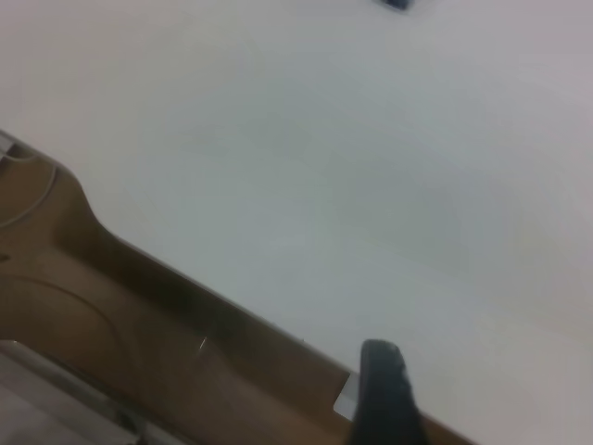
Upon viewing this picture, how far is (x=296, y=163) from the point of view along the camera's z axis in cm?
40.2

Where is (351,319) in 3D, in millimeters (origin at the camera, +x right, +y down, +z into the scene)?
(40, 61, 371)

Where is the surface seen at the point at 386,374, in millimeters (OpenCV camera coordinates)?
(18, 27, 105)

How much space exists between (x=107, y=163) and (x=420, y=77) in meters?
0.24

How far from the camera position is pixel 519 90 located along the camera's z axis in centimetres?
41.8

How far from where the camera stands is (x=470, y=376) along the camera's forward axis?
36.2 cm

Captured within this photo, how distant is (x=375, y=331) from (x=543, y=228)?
5.38 inches

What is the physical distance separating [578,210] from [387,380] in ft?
1.13

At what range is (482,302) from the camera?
0.38 metres

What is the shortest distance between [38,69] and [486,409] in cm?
39.2

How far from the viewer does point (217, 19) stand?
43.5cm

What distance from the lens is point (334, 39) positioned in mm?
430

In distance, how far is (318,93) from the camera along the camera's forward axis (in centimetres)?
41.8

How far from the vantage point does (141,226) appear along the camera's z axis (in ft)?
1.27

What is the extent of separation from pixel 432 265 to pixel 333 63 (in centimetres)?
16.8

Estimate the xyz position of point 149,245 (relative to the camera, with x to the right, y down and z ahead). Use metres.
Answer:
(-0.096, 0.012, 0.384)

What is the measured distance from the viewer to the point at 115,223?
1.274 feet

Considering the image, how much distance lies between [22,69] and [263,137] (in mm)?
187
